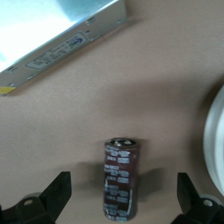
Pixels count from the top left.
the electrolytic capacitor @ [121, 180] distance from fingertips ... 2.7 cm
